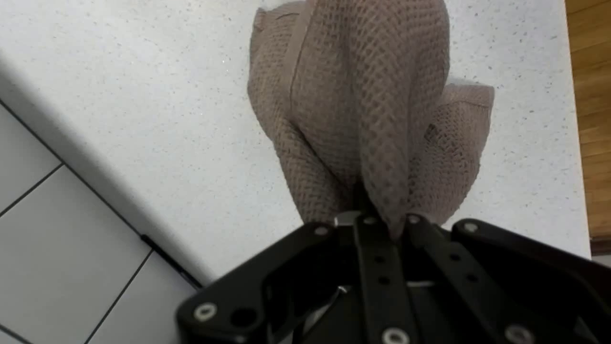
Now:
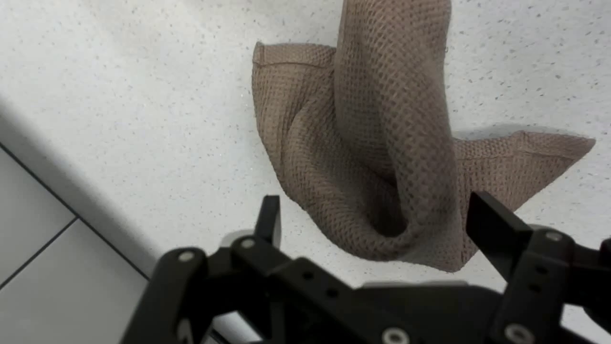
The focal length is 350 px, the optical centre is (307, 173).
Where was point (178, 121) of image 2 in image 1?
[164, 80]
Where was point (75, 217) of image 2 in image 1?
[61, 163]
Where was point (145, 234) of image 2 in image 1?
[128, 183]
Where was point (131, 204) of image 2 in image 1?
[116, 154]
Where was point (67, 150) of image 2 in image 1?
[55, 99]
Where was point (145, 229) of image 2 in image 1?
[128, 178]
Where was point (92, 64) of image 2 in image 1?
[83, 20]
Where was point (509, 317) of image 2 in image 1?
on the gripper
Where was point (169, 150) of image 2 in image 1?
[154, 107]
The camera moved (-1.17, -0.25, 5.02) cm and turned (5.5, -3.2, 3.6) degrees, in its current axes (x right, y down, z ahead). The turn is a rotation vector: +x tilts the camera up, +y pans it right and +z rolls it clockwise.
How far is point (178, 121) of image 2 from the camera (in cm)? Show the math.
Same point in image 1: (164, 80)
Lens distortion: small
Corrected for the turn = (164, 80) rotated by (-5.5, 3.2, -3.6) degrees = (185, 125)
Parallax in x = 185 - 178 = 7 px, too small to triangulate
Depth ≈ 35.8 cm
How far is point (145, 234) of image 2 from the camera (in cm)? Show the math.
Same point in image 1: (128, 183)
Lens distortion: small
Corrected for the turn = (128, 183) rotated by (-5.5, 3.2, -3.6) degrees = (153, 227)
Parallax in x = 153 - 145 = 8 px, too small to triangulate
Depth ≈ 48.5 cm
